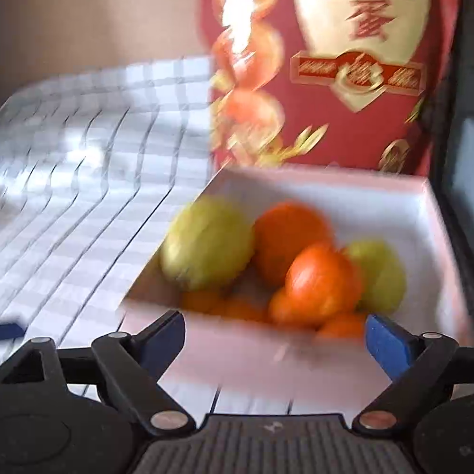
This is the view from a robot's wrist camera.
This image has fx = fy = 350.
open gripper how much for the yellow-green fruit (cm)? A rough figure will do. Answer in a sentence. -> My estimate is 5 centimeters.
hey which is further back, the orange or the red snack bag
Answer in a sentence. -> The red snack bag is further.
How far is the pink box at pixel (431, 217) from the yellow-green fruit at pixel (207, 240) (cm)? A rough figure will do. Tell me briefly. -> Estimated: 18 centimeters.
